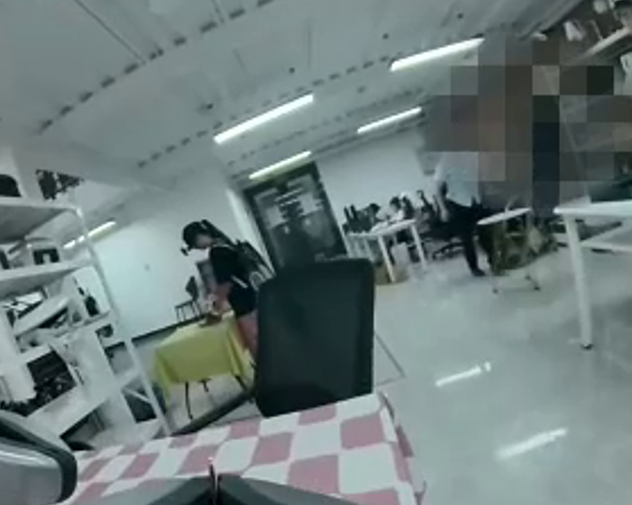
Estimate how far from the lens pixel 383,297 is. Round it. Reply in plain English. 15 feet from the camera.
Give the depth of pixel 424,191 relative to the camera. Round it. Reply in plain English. Close to 17 feet.
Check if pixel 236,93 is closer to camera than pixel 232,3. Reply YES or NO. NO
